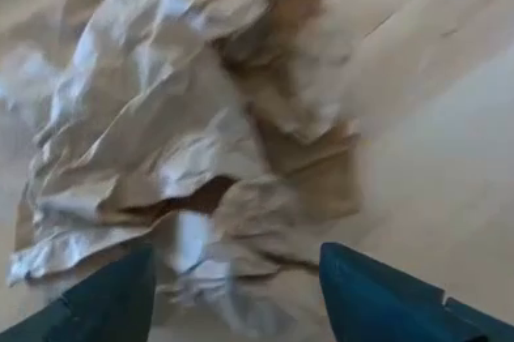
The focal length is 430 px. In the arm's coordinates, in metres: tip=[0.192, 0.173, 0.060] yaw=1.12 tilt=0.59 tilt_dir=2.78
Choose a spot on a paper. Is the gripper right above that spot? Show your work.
Paper: at (182, 172)
Going straight down, the gripper lands at: (233, 266)
Offset right in the image ≈ -0.016 m
Offset up in the image ≈ 0.030 m
Image right, in the arm's axes = (cos(yaw), sin(yaw)) = (cos(1.12), sin(1.12)) = (0.436, 0.900)
Image up, in the arm's axes = (-sin(yaw), cos(yaw)) = (-0.900, 0.436)
Move = offset right · image right + offset up · image up = -0.016 · (0.436, 0.900) + 0.030 · (-0.900, 0.436) = (-0.034, -0.001) m
Goal = tip + move = (0.192, 0.173) + (-0.034, -0.001) = (0.158, 0.172) m
Distance to move = √((-0.034)² + (-0.001)²) = 0.034 m
Lined up (within 0.02 m)? 0.034 ≥ 0.02, so no
